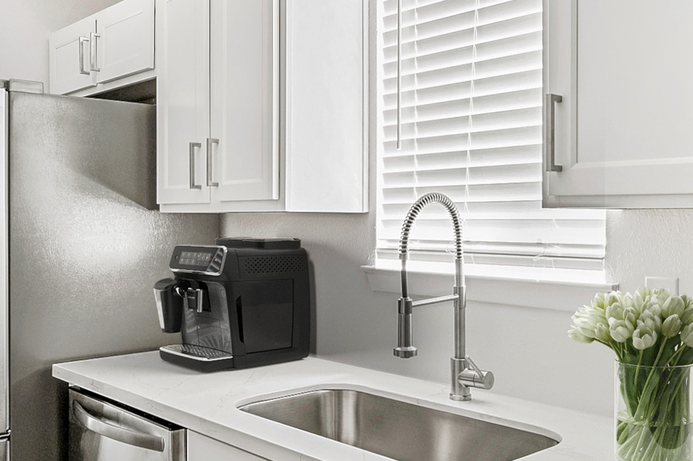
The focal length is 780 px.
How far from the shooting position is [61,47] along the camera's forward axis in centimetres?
332

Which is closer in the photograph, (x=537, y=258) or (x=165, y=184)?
(x=537, y=258)

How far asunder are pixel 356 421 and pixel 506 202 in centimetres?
71

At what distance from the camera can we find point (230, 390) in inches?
81.1

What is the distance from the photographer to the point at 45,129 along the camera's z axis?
235 centimetres

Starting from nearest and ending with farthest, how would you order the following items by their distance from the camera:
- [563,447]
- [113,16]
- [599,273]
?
1. [563,447]
2. [599,273]
3. [113,16]

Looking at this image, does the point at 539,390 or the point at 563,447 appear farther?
the point at 539,390

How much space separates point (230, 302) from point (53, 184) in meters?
0.66

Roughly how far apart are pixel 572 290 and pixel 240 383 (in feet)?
3.03

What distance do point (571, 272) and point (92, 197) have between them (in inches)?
58.7

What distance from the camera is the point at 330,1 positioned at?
231 cm

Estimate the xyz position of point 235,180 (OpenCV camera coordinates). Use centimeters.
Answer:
(-34, -15, 235)

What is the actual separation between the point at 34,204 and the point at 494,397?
145cm

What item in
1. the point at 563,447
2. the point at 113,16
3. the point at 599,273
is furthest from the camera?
the point at 113,16

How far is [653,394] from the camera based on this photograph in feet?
4.46

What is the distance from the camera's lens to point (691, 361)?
136 cm

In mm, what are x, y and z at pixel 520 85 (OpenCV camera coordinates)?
(446, -372, 2000)

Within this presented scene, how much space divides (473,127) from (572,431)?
85cm

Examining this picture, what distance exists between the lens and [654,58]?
1399mm

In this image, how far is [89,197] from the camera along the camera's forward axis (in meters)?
2.47

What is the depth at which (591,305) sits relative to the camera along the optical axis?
1473 millimetres

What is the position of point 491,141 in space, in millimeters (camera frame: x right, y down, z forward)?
(386, -237, 2076)

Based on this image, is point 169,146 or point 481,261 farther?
point 169,146
